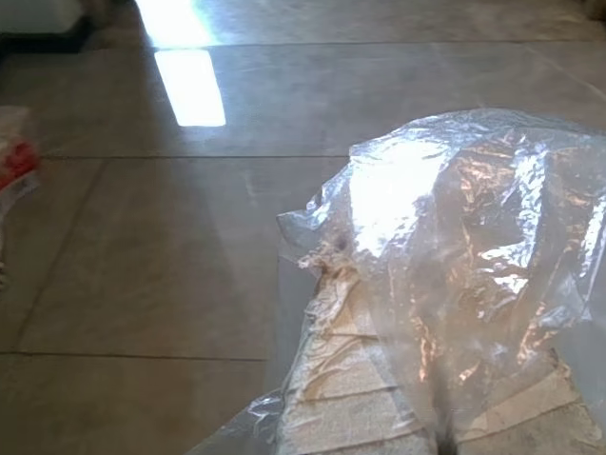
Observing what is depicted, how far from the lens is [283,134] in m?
1.166

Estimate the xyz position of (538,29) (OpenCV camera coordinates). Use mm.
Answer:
(524, -439, 1308)

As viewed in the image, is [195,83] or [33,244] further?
[195,83]

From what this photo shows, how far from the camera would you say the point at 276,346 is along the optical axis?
0.851 meters

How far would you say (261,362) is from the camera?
2.792 ft

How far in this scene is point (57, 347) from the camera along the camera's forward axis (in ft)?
2.992

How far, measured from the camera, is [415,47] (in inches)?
51.78

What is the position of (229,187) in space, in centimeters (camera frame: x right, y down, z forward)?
(-12.7, -7.1, 108.7)

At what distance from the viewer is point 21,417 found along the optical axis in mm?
847

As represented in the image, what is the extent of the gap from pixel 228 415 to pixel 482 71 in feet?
2.766

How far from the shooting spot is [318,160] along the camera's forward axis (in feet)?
3.622

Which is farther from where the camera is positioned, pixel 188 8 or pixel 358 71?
pixel 188 8

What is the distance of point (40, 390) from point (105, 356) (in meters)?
0.091

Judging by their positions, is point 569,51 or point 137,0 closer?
point 569,51

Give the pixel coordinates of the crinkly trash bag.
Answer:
[504, 240]

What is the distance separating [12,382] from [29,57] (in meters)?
0.861

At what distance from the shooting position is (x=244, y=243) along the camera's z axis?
0.998 meters

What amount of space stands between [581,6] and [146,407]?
1251mm
